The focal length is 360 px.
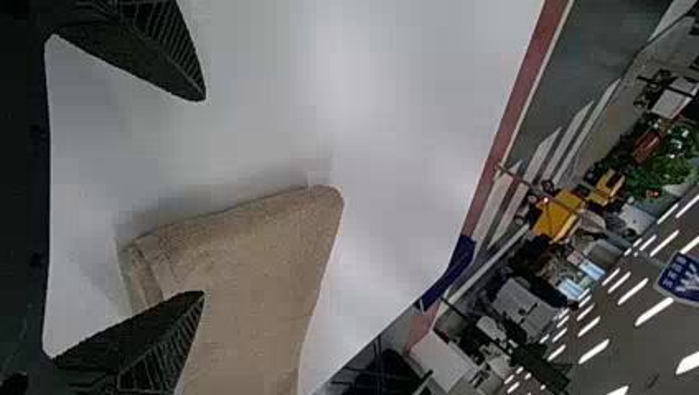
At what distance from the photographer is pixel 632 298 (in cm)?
616.6

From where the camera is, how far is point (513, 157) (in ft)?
11.904

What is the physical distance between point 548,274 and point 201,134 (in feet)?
27.432

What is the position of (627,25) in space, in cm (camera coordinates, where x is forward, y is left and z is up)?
(373.1, -292.9, 180.4)

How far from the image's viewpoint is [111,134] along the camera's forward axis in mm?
190

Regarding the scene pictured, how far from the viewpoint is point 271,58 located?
0.746ft

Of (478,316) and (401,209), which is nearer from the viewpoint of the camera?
(401,209)

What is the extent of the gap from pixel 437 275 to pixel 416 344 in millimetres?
5777

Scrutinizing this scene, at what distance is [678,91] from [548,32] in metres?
4.734

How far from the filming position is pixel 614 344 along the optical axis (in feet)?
18.123

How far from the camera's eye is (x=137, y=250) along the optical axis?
8.75 inches

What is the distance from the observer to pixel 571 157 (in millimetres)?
5515

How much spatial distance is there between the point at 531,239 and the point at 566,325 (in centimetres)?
213.5

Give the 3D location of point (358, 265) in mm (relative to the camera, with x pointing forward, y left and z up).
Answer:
(506, -12, -99)

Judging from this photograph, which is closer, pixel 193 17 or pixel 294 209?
pixel 193 17

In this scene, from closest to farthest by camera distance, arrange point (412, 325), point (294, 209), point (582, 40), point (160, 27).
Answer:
point (160, 27) → point (294, 209) → point (582, 40) → point (412, 325)

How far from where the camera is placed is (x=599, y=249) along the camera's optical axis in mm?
7240

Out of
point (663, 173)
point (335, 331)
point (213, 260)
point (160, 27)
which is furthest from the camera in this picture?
point (663, 173)

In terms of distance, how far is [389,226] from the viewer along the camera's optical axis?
0.503 meters

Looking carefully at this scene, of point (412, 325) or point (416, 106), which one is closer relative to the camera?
point (416, 106)

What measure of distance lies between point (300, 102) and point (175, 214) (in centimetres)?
11.9

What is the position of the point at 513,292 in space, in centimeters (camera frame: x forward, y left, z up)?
(732.8, -337.7, -199.1)

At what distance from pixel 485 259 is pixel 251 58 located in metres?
5.902
